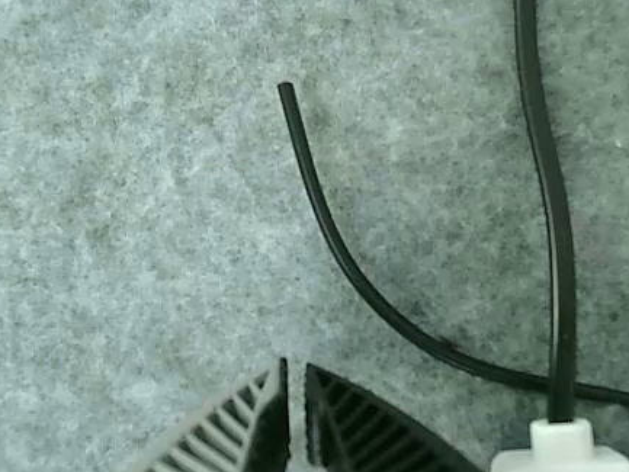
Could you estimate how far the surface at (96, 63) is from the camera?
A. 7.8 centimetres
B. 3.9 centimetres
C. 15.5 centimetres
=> C
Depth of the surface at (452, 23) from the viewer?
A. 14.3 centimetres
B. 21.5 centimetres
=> A
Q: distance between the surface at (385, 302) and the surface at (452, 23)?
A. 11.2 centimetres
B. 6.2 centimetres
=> B
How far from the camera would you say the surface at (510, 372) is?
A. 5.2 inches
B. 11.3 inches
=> A
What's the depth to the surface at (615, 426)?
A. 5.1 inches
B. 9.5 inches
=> A
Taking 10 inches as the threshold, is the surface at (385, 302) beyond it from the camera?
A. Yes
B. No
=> B
